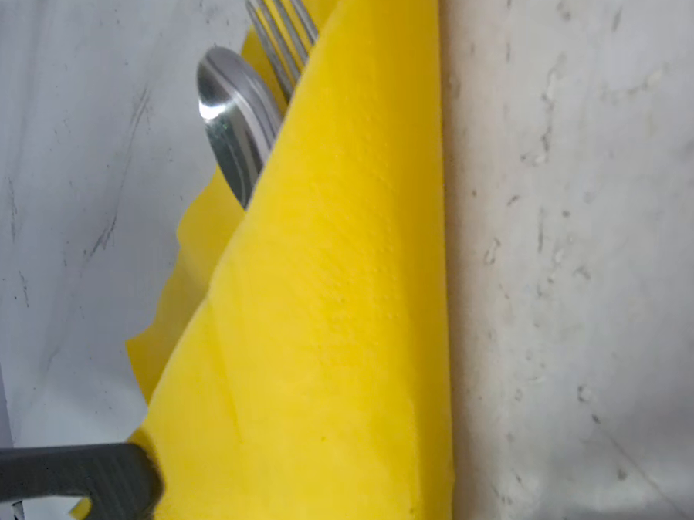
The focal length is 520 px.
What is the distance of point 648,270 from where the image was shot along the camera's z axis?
76mm

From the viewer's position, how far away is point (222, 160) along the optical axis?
157 millimetres

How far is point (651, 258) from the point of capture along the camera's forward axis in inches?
2.98

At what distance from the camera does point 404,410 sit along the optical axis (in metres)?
0.105

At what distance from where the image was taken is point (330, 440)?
11.7cm

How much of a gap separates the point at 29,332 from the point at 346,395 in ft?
1.385

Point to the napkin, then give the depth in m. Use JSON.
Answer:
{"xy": [333, 358], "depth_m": 0.111}

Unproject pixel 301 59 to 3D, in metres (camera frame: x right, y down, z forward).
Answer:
(-0.009, -0.044, 0.136)

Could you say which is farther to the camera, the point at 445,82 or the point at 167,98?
the point at 167,98

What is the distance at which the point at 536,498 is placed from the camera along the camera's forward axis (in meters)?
0.094

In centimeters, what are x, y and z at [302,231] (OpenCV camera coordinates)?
(-0.8, -0.5, 10.9)

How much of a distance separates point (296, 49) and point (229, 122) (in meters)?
0.025

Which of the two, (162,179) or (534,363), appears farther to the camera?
(162,179)

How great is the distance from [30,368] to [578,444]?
490mm

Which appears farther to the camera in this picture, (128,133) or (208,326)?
(128,133)

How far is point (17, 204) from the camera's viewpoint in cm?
44.0

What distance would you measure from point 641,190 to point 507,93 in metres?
0.031

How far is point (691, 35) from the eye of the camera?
71mm
